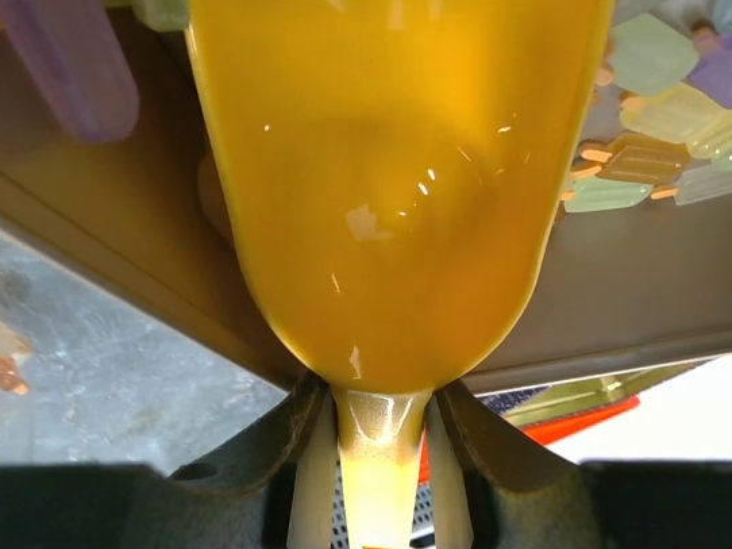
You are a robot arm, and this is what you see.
whether the spot at (x=481, y=221) is farther from the viewer than the spot at (x=625, y=534)
[A] Yes
[B] No

A

Depth of the spot at (x=697, y=129) minus depth of the spot at (x=270, y=196)?
[A] 0.101m
[B] 0.047m

B

what depth is the spot at (x=341, y=363) at
[A] 1.015m
[B] 0.228m
[C] 0.108m
[D] 0.481m

C

How far from the spot at (x=481, y=221) is the spot at (x=697, y=129)?
[A] 0.091m
[B] 0.169m

A

How distant is the spot at (x=341, y=363) from the spot at (x=110, y=365)?
[A] 0.160m
[B] 0.105m
[C] 0.068m
[D] 0.045m

A

